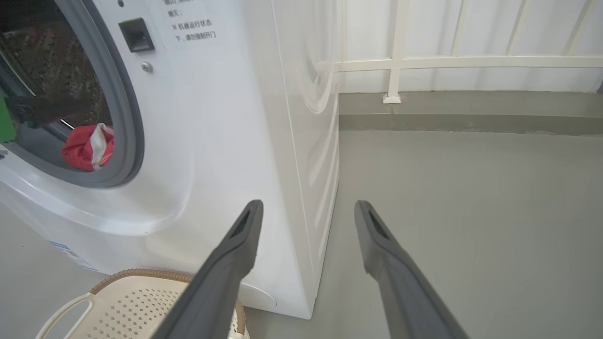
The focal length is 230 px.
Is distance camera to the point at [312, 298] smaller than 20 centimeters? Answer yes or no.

No.

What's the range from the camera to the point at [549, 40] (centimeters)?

About 80.3 centimeters.

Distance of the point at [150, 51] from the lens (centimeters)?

About 17.6 centimeters.

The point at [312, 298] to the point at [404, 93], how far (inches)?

About 42.0 inches.

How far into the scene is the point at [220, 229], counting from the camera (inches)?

About 11.3 inches.

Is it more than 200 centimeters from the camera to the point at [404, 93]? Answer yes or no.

No.

